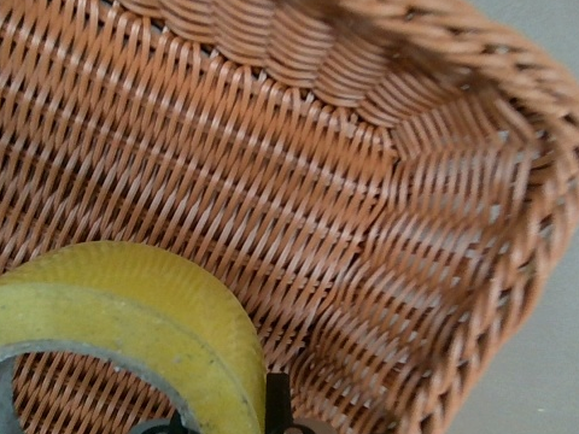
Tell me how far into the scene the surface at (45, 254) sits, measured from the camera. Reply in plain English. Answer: Roughly 0.132 m.
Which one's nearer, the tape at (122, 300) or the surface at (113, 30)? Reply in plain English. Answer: The tape at (122, 300) is the nearer one.
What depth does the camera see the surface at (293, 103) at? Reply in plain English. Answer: 0.179 m from the camera.
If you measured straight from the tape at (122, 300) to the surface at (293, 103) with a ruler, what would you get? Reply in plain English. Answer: 0.104 m or so.
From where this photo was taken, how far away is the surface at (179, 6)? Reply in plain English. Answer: That's 0.162 m.
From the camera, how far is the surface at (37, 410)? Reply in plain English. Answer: I'd say 0.200 m.
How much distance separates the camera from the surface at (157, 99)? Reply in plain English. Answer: I'd estimate 0.181 m.
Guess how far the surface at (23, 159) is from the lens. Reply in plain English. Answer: Looks like 0.183 m.
